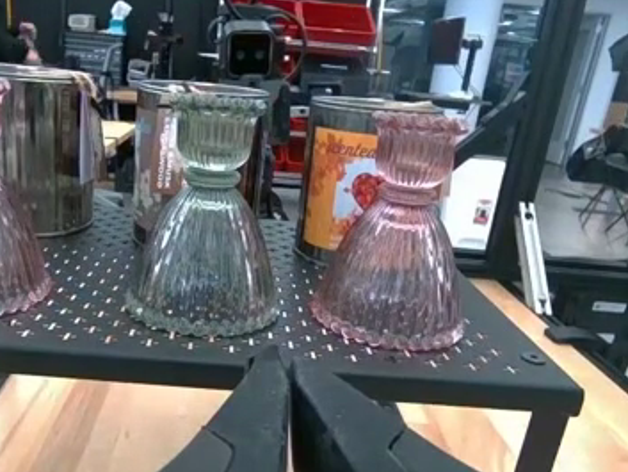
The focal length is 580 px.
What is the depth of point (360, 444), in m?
0.071
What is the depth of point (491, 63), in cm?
344.2
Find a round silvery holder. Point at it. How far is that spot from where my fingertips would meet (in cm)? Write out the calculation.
Where the fingertips would meet: pixel (291, 388), depth ≈ 11.0 cm
Round silvery holder: pixel (203, 287), depth ≈ 22.9 cm
Forward = object depth - fingertip depth = 22.9 - 11.0 = 11.9 cm
Right of the fingertips ≈ -2.4 cm
Down from the fingertips ≈ -1.9 cm
Straight-line distance = √(forward² + right² + down²) = √(11.9² + (-2.4)² + (-1.9)²) = 12.3 cm
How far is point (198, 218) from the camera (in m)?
0.230
